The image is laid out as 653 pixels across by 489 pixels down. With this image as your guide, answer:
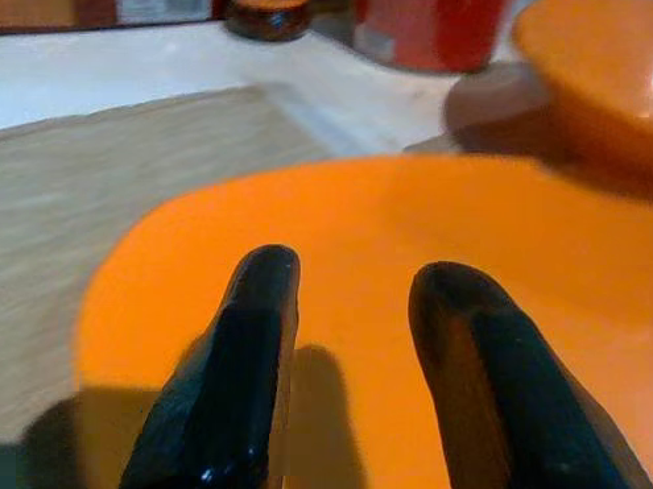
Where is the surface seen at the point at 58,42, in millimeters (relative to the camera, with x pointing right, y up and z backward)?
(-177, 134, -346)

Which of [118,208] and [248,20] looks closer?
[118,208]

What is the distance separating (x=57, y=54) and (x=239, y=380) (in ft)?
1.120

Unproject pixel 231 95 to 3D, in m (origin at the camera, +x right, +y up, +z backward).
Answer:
(-0.055, 0.086, -0.304)

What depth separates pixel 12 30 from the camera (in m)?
0.343

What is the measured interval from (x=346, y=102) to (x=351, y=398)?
0.210 m

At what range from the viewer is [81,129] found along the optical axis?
0.860 feet

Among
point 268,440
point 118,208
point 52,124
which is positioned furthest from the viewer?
point 52,124

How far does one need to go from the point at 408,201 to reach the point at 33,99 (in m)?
0.214

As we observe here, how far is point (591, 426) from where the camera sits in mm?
62

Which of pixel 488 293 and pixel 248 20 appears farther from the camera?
pixel 248 20

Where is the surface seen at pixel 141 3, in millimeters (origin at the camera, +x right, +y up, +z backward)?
(-128, 167, -363)

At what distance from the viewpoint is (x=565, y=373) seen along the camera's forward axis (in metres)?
0.069

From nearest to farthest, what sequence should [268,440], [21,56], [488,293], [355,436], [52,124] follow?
1. [268,440]
2. [488,293]
3. [355,436]
4. [52,124]
5. [21,56]

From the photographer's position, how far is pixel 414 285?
0.101m

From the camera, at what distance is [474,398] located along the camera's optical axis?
71 mm

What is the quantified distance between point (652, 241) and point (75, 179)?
24.2 centimetres

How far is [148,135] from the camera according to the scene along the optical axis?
26.3 cm

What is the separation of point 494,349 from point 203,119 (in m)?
0.240

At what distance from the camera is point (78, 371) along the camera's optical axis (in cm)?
15.4

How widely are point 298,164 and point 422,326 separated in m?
0.172

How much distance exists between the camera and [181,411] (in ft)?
0.208
